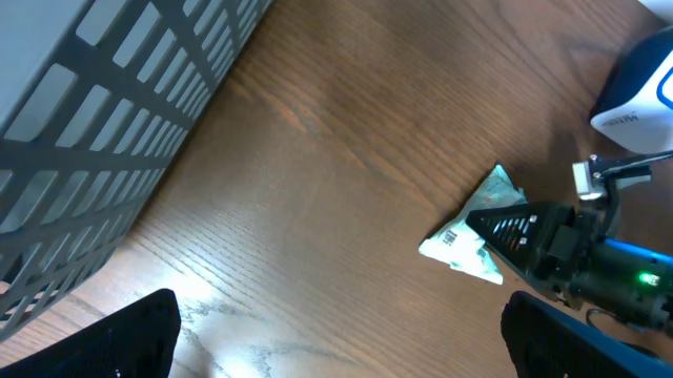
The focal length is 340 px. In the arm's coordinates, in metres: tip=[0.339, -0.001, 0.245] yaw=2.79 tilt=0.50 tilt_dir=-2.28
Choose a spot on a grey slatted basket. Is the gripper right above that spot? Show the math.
Grey slatted basket: at (97, 124)
Spot straight below the gripper: (290, 224)
Gap right in the image ≈ -0.091 m
Gap up in the image ≈ 0.062 m
Image right, in the arm's axes = (cos(yaw), sin(yaw)) = (cos(2.79), sin(2.79)) = (-0.939, 0.344)
Image up, in the arm's axes = (-sin(yaw), cos(yaw)) = (-0.344, -0.939)
Move = gap right · image right + gap up · image up = -0.091 · (-0.939, 0.344) + 0.062 · (-0.344, -0.939) = (0.064, -0.090) m
New position = tip + move = (0.339, -0.001) + (0.064, -0.090) = (0.403, -0.091) m
Length of the move = √(0.064² + (-0.090)²) = 0.110 m
Lined up (within 0.02 m)? 0.110 ≥ 0.02, so no
